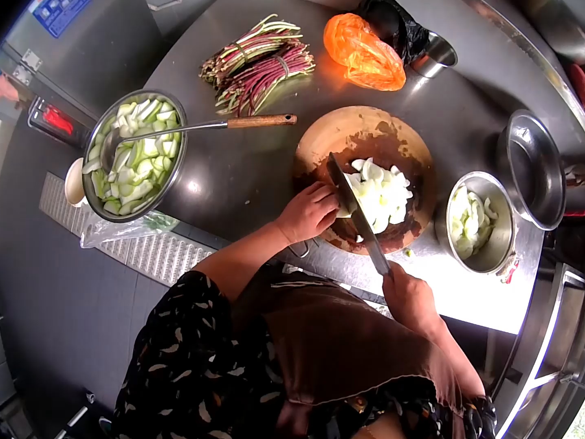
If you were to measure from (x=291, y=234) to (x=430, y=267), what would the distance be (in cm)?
37.0

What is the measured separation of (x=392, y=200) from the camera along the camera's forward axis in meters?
0.49

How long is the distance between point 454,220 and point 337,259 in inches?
12.03

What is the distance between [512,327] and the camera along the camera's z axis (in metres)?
0.54

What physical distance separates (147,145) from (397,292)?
0.52 m

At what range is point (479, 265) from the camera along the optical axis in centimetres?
53.9

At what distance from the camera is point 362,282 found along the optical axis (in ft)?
1.74

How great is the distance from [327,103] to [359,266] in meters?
0.40

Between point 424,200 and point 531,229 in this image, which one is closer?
point 424,200

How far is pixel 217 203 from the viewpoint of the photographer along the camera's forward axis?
20.66 inches

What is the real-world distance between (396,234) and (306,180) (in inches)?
8.73

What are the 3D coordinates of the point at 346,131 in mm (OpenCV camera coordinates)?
(111, -192, 507)

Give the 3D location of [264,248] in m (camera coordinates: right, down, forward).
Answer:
(-0.048, 0.047, 0.415)

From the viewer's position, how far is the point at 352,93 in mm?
578

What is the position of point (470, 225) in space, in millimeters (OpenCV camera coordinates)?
(432, 8, 500)

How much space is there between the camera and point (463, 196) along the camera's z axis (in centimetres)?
51.6

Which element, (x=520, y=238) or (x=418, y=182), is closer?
(x=418, y=182)

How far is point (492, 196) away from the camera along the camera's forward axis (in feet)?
1.62

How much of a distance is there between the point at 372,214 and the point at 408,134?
0.22 meters

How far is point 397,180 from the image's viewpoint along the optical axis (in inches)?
19.39

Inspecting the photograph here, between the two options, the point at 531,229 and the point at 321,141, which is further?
the point at 531,229
